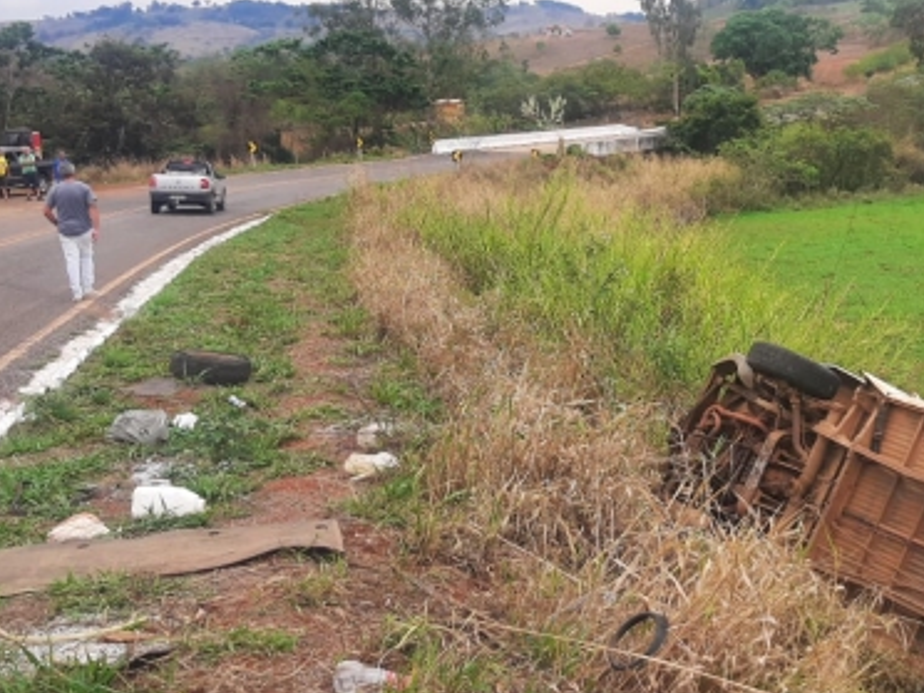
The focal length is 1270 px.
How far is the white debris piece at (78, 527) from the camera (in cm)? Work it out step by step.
Endpoints: (47, 534), (110, 529)
True span ~ 29.2 cm
Span in pixels = sqrt((110 - 47)**2 + (534 - 529)**2) = 63 px
Distance from the camera = focal length * true span / span in pixels = 1270 * 29.2 / 63 = 588.6 cm
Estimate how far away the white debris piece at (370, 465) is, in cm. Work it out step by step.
Endpoints: (342, 466), (399, 464)
True span ~ 31.8 cm
Span in pixels = sqrt((399 - 342)**2 + (466 - 464)**2) = 57 px
Distance from the camera = focal length * true span / span in pixels = 1270 * 31.8 / 57 = 708.5 cm
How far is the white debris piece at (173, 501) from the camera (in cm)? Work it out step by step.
Endpoints: (130, 505), (206, 501)
True span ~ 36.9 cm
Span in pixels = sqrt((206 - 130)**2 + (505 - 501)**2) = 76 px
Distance from the camera = focal length * true span / span in pixels = 1270 * 36.9 / 76 = 616.6 cm
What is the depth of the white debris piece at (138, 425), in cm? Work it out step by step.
Endpoints: (108, 428), (170, 428)
True span ~ 37.3 cm
Span in pixels = 170 - 108 = 62 px
Distance from the camera = focal length * true span / span in pixels = 1270 * 37.3 / 62 = 764.0 cm
